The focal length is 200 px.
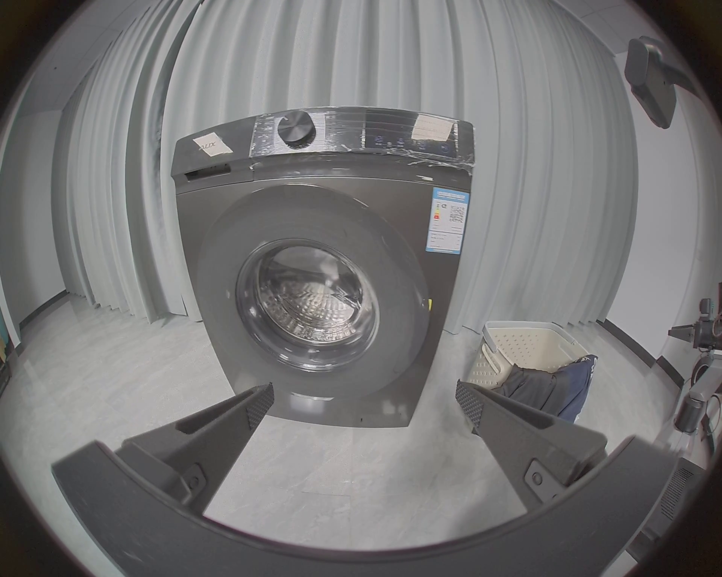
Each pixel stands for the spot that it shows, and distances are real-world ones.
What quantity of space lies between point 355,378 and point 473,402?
1.214ft

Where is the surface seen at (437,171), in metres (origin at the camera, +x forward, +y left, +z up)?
(0.273, -0.122, 0.187)

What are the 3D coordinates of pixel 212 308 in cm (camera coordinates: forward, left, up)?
(36.1, 32.1, -4.4)

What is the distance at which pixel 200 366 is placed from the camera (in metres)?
0.73

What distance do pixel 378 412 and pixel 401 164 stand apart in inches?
24.06

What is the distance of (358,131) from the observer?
0.25m

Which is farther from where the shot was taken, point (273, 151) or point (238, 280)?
point (238, 280)

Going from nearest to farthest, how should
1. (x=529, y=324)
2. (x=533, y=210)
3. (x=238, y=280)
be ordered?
(x=238, y=280), (x=529, y=324), (x=533, y=210)

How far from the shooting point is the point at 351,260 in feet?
1.05

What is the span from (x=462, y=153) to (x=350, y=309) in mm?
359

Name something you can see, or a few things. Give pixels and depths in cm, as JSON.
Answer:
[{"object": "washing machine", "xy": [324, 264], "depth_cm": 37.0}]

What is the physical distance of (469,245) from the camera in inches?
34.73

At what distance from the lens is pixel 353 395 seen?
428 millimetres

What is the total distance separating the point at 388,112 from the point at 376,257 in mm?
237

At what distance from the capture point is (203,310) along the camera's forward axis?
369 millimetres

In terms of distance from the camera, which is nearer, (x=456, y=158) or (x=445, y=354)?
(x=456, y=158)

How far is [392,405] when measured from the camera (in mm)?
504

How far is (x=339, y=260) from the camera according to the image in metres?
0.35
